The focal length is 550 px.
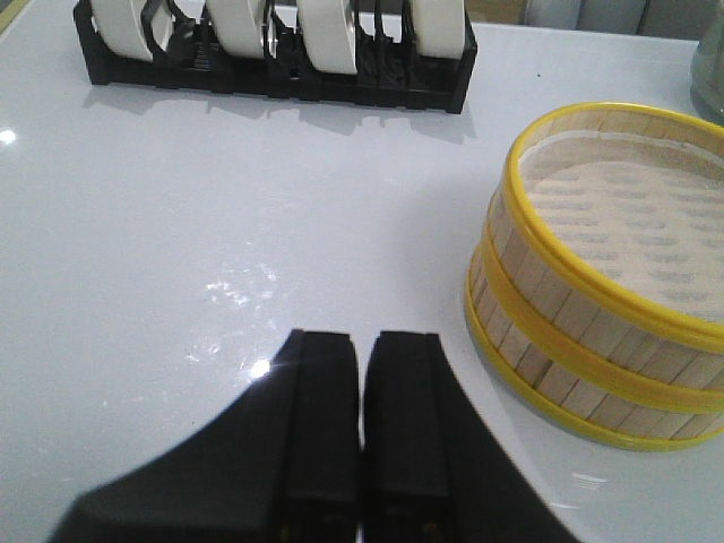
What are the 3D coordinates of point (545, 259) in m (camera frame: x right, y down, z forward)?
(0.105, 0.008, 0.321)

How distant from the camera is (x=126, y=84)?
0.60m

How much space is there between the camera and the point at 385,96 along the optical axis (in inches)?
24.12

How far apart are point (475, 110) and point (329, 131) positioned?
177 millimetres

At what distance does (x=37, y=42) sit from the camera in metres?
0.64

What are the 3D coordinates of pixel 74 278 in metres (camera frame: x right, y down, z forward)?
(-0.217, 0.024, 0.420)

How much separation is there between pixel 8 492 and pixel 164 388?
0.10 m

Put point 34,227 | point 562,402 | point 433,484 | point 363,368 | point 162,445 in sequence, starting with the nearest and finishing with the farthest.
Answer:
point 433,484 < point 162,445 < point 562,402 < point 363,368 < point 34,227

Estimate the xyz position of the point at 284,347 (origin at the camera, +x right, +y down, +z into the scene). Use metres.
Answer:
(-0.015, 0.020, 0.108)

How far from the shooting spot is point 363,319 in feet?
1.39

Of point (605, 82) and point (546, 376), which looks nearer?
point (546, 376)

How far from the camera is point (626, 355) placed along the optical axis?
0.31 m

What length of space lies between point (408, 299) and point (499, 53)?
17.38 inches

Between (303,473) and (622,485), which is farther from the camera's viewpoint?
(622,485)

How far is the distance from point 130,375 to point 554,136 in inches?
13.76

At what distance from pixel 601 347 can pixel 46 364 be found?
0.35 metres

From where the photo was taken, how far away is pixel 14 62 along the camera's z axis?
607 mm

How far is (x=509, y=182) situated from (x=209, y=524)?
320mm

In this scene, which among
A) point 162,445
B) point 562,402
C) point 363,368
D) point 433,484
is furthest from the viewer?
point 363,368

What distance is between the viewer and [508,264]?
1.178 feet

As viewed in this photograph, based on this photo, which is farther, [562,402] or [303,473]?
[562,402]

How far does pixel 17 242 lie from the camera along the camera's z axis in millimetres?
438

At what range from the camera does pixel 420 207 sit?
0.52 meters
